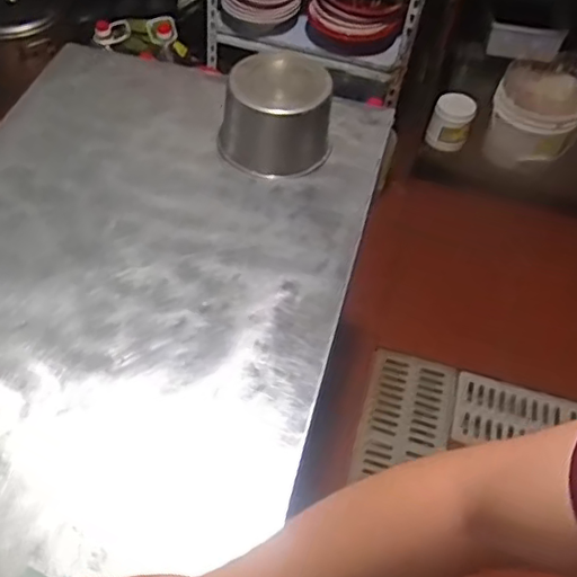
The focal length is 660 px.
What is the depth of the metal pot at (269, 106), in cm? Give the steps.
Edge pixels: (275, 50), (275, 177)
True size ≈ 19.3 cm
Size in the image = 177 - 50 = 127 px
Depth = focal length · true size / size in the image = 660 · 19.3 / 127 = 100.3 cm
